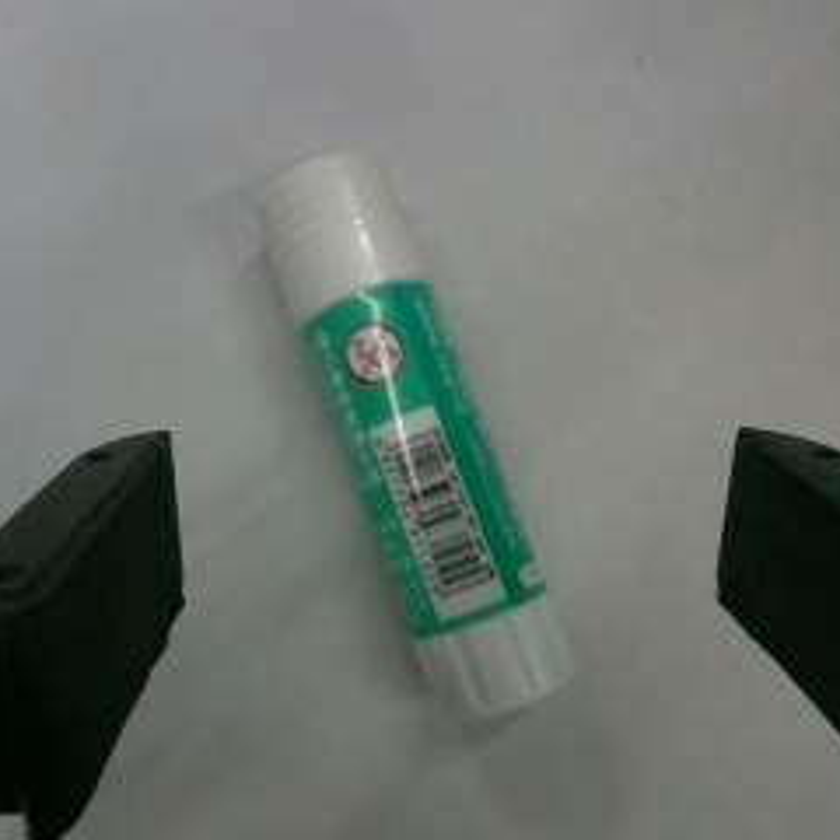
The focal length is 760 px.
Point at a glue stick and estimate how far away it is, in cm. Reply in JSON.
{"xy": [344, 253], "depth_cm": 12.7}
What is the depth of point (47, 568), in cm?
6.6
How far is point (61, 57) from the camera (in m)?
0.15
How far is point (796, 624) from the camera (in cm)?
8.7
